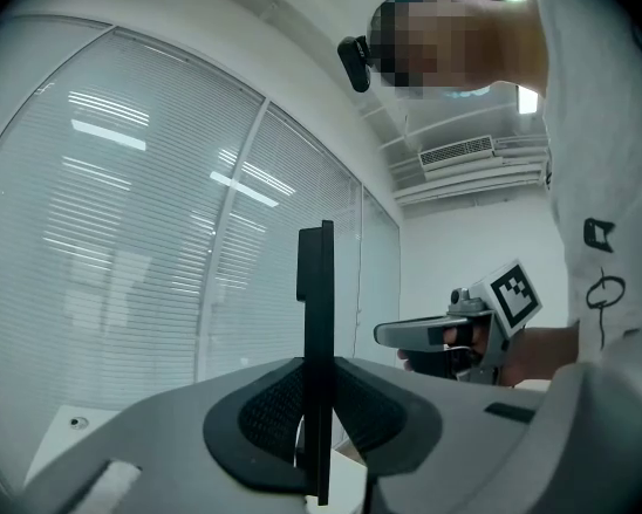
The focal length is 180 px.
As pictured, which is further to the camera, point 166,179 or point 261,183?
point 261,183

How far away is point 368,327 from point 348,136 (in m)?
1.734

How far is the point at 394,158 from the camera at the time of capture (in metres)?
2.336

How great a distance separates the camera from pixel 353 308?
4.058 feet

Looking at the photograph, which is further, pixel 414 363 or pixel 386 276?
pixel 386 276

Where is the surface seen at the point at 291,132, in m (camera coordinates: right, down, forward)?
(-0.182, -0.799, 1.011)

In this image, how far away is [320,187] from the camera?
1149 mm

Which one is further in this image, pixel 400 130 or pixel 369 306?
pixel 400 130

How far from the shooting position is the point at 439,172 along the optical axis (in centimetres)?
177.0

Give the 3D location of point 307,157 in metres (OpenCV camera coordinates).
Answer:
(-0.083, -0.659, 1.094)

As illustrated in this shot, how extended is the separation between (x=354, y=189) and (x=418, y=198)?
1182 mm

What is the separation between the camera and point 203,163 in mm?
604

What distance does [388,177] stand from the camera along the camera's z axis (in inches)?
86.07

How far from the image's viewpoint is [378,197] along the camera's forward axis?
181.7 cm

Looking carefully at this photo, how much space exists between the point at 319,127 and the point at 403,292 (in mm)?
1948

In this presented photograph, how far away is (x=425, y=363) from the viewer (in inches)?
6.57

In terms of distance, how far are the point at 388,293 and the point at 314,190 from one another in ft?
4.168
